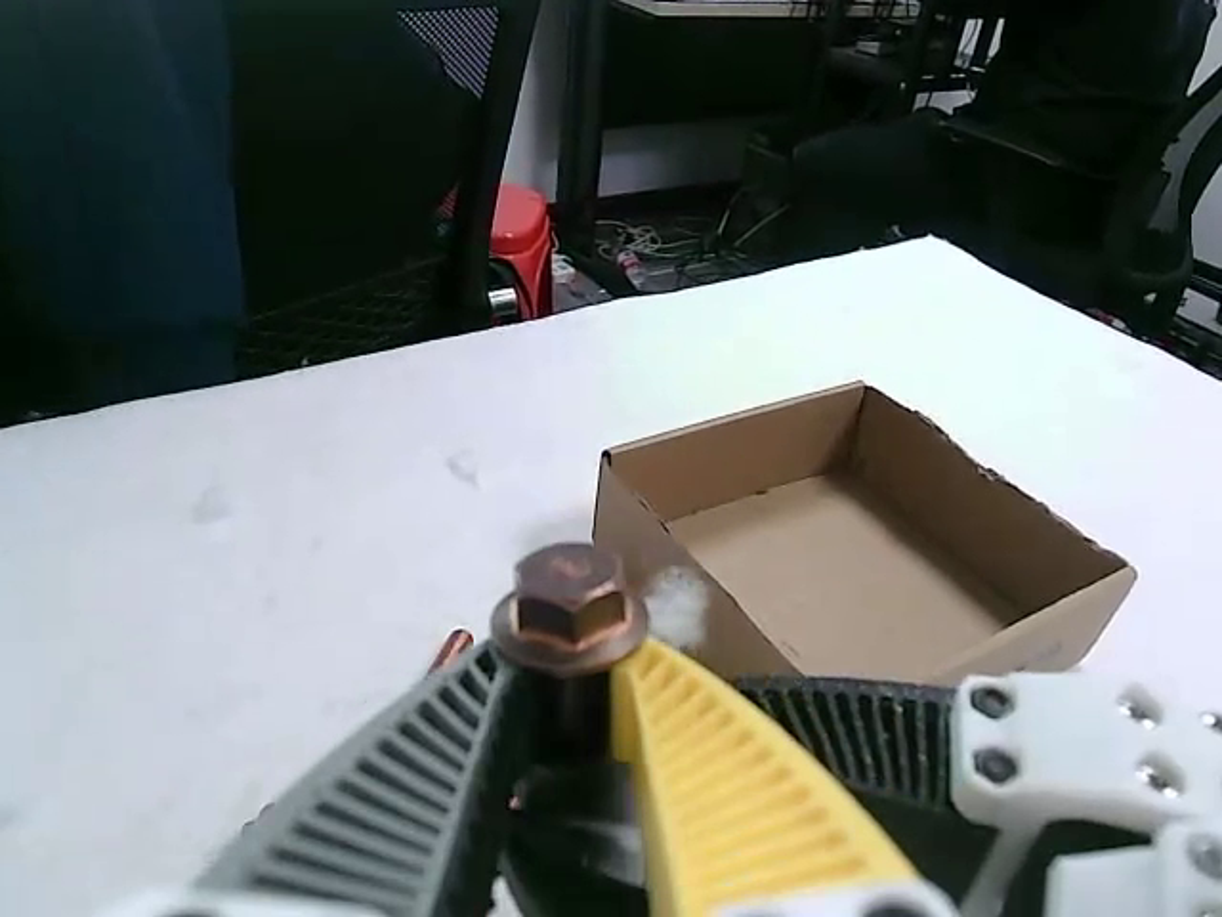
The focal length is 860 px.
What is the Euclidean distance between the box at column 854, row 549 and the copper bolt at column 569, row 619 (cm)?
about 28.2 cm
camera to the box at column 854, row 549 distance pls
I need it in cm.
about 36.8 cm
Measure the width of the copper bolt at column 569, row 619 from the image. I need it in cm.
about 1.8 cm
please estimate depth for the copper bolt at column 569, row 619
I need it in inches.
about 4.2 in
